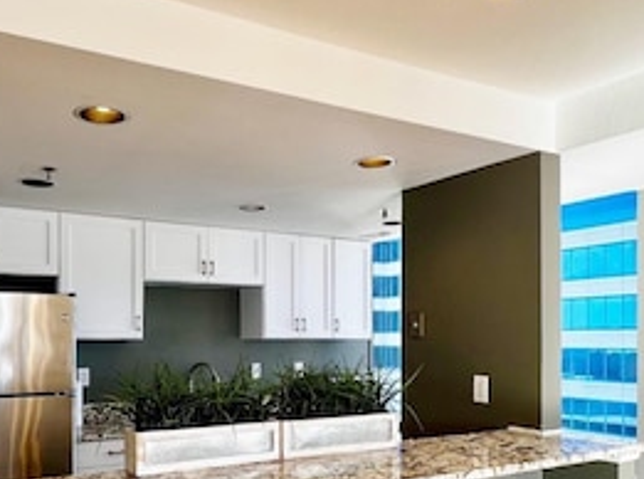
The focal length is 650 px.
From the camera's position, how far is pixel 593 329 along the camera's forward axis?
3701 mm

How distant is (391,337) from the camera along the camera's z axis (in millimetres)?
4731

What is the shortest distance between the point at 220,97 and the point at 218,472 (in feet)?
3.59

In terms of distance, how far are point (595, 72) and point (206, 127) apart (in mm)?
1342

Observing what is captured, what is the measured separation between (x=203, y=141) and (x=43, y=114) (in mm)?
572

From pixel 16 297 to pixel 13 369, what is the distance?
34 cm

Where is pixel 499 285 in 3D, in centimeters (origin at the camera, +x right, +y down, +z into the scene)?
(71, 21, 280)

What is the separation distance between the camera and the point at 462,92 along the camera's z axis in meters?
2.44

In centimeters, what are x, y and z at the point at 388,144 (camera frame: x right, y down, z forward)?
(23, -33, 253)

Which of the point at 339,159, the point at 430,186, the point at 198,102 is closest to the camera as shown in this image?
the point at 198,102

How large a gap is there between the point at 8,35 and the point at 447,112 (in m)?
1.44

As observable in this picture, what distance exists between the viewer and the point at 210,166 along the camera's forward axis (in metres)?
2.72

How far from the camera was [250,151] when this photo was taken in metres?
2.53

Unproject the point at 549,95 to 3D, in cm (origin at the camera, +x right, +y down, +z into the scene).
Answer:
(82, -51, 265)

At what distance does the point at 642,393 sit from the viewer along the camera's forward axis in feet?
11.2

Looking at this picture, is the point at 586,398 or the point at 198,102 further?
the point at 586,398

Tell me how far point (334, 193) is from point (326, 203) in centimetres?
23

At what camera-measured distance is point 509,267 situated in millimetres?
2761

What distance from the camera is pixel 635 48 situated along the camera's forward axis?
2.27m

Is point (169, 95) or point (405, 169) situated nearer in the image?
point (169, 95)

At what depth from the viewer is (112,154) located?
251cm

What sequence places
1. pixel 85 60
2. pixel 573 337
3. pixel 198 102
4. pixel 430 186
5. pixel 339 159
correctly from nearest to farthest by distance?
pixel 85 60
pixel 198 102
pixel 339 159
pixel 430 186
pixel 573 337
